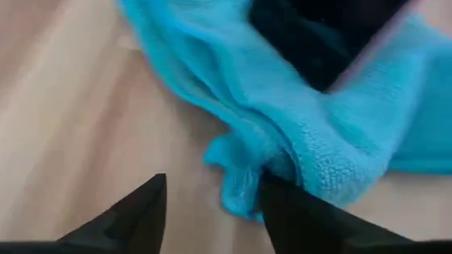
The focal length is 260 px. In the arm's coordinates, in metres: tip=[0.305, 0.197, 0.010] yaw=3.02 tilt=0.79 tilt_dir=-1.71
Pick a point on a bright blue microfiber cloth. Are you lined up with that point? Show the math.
Bright blue microfiber cloth: pixel (400, 97)
Going straight down, the gripper lands at: (213, 196)
Gap right in the image ≈ 0.079 m
Gap up in the image ≈ 0.036 m
Image right, in the arm's axes = (cos(yaw), sin(yaw)) = (cos(3.02), sin(3.02)) = (-0.993, 0.121)
Image up, in the arm's axes = (-sin(yaw), cos(yaw)) = (-0.121, -0.993)
Move = gap right × image right + gap up × image up = 0.079 × (-0.993, 0.121) + 0.036 × (-0.121, -0.993) = (-0.083, -0.026) m
Target = tip + move = (0.305, 0.197) + (-0.083, -0.026) = (0.222, 0.171) m
Length of the move = √((-0.083)² + (-0.026)²) = 0.087 m
Lined up (within 0.02 m)? 0.087 ≥ 0.02, so no
